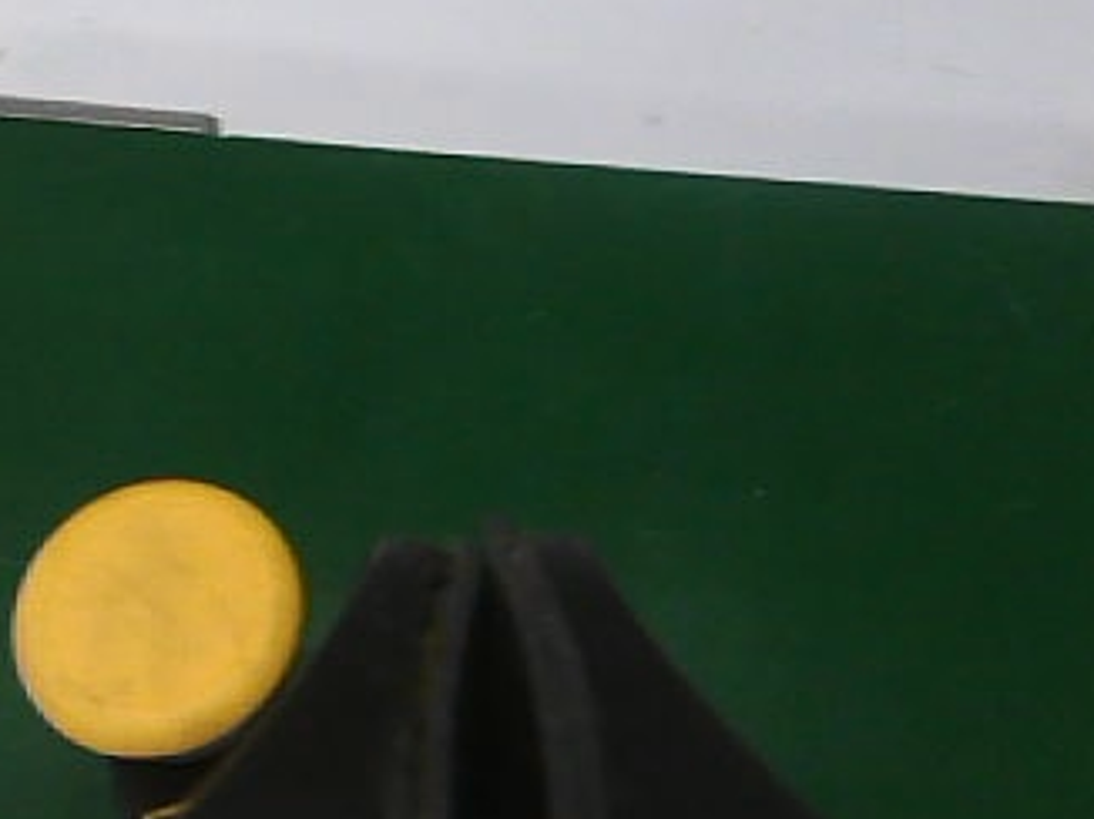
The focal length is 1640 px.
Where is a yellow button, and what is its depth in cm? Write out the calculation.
Position in the image: (159, 615)
Opposite edges: (48, 724), (287, 538)
Size in pixels = sqrt((287 - 48)^2 + (724 - 538)^2) = 303 px
Actual size ≈ 4.1 cm
Distance from the camera = focal length * actual size / size in pixels = 1640 * 4.1 / 303 = 22.2 cm
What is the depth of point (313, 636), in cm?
29.4
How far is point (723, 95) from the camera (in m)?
0.439
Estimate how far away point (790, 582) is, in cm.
30.0
